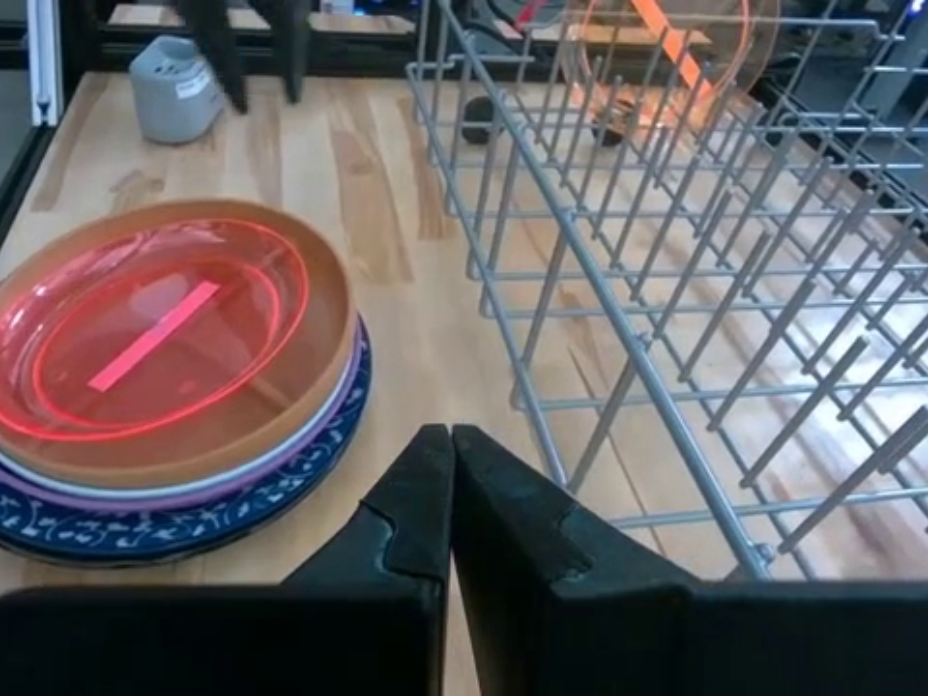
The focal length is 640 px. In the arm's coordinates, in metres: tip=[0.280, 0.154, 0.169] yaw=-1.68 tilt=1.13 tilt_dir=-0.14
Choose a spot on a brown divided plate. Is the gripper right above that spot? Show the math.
Brown divided plate: pixel (163, 337)
Where the gripper would land: below the image
Gap right in the image ~ -0.123 m
Gap up in the image ~ 0.156 m
Image right, in the arm's axes = (cos(yaw), sin(yaw)) = (cos(-1.68), sin(-1.68)) = (-0.109, -0.994)
Image up, in the arm's axes = (-sin(yaw), cos(yaw)) = (0.994, -0.109)
Move = gap right * image right + gap up * image up = -0.123 * (-0.109, -0.994) + 0.156 * (0.994, -0.109) = (0.168, 0.105) m
Target = tip + move = (0.280, 0.154) + (0.168, 0.105) = (0.448, 0.259) m
Length of the move = sqrt(0.168**2 + 0.105**2) = 0.198 m
Lined up (within 0.02 m)? 0.198 >= 0.02, so no
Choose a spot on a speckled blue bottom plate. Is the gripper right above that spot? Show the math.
Speckled blue bottom plate: pixel (51, 532)
Where the gripper would land: below the image
Gap right in the image ~ -0.144 m
Gap up in the image ~ 0.058 m
Image right, in the arm's axes = (cos(yaw), sin(yaw)) = (cos(-1.68), sin(-1.68)) = (-0.109, -0.994)
Image up, in the arm's axes = (-sin(yaw), cos(yaw)) = (0.994, -0.109)
Move = gap right * image right + gap up * image up = -0.144 * (-0.109, -0.994) + 0.058 * (0.994, -0.109) = (0.073, 0.137) m
Target = tip + move = (0.280, 0.154) + (0.073, 0.137) = (0.353, 0.291) m
Length of the move = sqrt(0.073**2 + 0.137**2) = 0.155 m
Lined up (within 0.02 m)? 0.155 >= 0.02, so no
